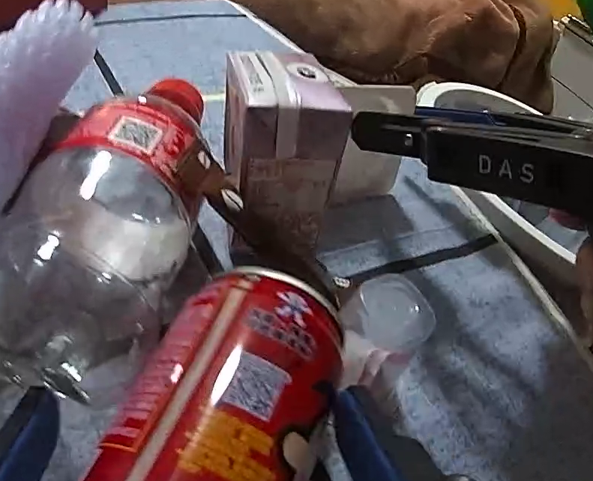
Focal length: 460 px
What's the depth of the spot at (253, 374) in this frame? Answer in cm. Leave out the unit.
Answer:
9.6
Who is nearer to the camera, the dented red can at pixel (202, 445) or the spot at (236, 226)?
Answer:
dented red can at pixel (202, 445)
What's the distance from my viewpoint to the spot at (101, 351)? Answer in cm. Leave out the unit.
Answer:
10.5
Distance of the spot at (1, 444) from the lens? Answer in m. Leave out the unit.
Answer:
0.070
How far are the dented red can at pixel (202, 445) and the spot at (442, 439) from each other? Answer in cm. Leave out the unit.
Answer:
10.6
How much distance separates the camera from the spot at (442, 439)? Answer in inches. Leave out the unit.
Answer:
6.0
